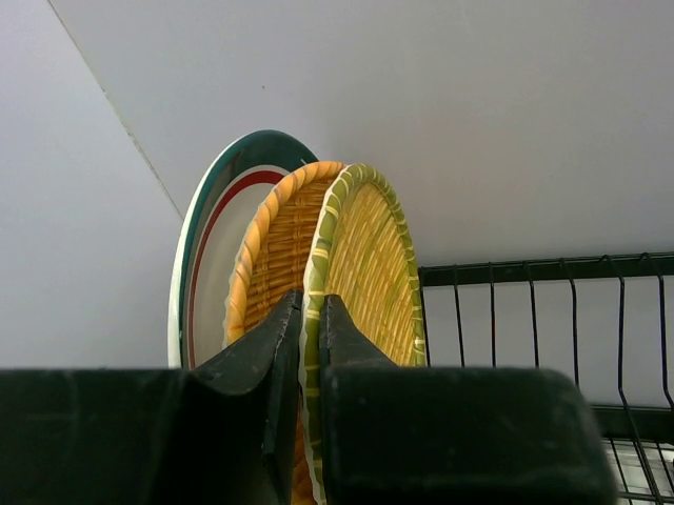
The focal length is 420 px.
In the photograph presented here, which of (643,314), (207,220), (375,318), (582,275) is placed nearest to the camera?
(207,220)

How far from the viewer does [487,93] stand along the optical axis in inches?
8.60

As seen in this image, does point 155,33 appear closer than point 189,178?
Yes

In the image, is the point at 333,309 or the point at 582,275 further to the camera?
the point at 582,275

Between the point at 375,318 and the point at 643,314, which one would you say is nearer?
the point at 375,318

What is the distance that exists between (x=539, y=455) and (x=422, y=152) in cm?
23.6

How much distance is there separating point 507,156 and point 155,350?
0.873ft

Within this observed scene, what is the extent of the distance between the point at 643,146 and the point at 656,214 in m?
0.047

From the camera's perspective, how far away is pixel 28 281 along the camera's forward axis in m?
0.218

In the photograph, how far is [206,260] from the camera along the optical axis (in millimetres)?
151

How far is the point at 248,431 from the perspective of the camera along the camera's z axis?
5.4cm

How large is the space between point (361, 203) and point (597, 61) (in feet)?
0.435

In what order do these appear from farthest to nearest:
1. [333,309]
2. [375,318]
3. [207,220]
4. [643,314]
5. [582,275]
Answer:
[643,314] → [582,275] → [375,318] → [207,220] → [333,309]

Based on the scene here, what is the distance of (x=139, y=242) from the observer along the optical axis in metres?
0.285

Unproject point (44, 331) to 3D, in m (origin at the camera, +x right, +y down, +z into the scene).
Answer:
(-0.156, 0.042, 0.224)

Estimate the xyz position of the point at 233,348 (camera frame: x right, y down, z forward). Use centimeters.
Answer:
(-2.2, 2.1, 9.3)

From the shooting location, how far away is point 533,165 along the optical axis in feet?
0.781

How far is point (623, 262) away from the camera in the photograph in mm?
254

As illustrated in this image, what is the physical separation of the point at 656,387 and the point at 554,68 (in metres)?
0.282

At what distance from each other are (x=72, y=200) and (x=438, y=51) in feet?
0.729

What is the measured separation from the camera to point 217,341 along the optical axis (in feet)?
0.489

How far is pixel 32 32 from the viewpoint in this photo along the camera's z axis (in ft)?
0.735

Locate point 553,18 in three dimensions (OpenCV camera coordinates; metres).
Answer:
(0.104, -0.111, 0.190)
